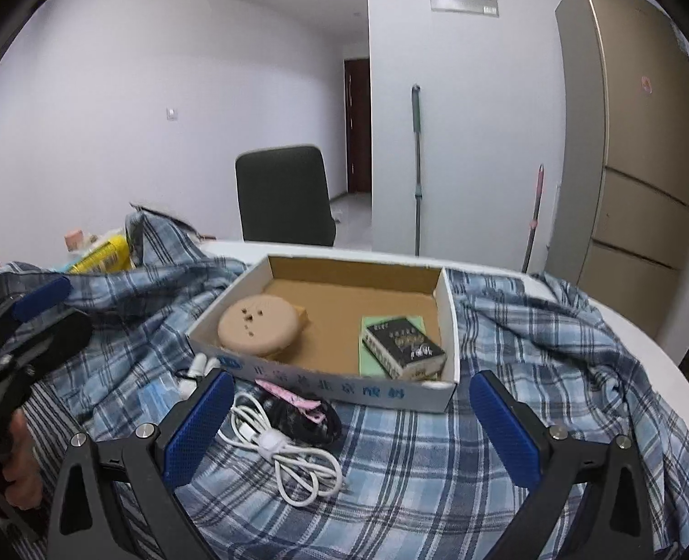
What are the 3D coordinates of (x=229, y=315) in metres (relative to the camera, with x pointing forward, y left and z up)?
(0.265, 0.116, -0.036)

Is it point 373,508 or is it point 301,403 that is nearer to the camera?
point 373,508

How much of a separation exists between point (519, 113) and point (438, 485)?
138.7 centimetres

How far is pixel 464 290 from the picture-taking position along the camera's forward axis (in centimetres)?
36.0

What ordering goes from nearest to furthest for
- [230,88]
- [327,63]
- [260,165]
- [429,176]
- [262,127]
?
[260,165]
[429,176]
[230,88]
[262,127]
[327,63]

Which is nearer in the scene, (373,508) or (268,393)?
(373,508)

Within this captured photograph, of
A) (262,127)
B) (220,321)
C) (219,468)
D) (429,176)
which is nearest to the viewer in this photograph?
(219,468)

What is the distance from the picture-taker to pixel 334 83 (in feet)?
10.446

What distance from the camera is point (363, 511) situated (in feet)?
0.441

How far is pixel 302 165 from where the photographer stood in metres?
1.002

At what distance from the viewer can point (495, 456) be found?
15.2cm

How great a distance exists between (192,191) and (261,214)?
41.11 inches

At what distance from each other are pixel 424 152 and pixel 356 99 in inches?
118.92

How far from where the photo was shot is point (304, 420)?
0.558 ft

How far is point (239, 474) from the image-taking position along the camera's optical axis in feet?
0.490

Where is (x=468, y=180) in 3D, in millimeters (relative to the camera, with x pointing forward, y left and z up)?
(1177, -583, 475)

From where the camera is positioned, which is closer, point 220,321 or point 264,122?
point 220,321

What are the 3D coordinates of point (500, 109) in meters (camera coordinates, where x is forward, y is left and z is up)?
(0.948, -0.699, 0.779)

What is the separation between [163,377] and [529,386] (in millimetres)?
338

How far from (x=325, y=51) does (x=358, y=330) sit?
12.914 ft

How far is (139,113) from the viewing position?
1116 millimetres

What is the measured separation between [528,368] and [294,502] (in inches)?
9.61

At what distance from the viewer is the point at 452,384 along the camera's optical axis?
0.180 meters
